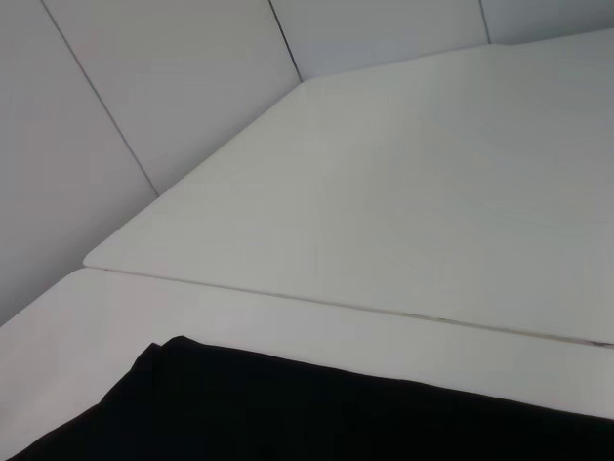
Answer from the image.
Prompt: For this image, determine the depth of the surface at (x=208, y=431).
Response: Maybe 45.1 cm.

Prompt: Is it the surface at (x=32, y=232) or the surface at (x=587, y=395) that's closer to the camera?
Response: That would be the surface at (x=587, y=395).

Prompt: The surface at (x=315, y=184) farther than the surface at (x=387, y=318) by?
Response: Roughly 28.0 cm farther from the camera.

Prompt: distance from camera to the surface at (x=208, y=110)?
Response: About 104.6 cm.

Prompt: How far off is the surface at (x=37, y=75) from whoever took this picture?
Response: Somewhere near 83.8 cm.

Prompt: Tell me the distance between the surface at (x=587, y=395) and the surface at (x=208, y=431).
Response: 26.6 cm

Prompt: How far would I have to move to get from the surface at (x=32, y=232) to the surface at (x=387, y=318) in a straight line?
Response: Around 59.5 cm, point to point.

